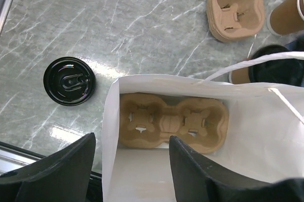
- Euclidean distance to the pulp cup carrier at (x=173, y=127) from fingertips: 10in.
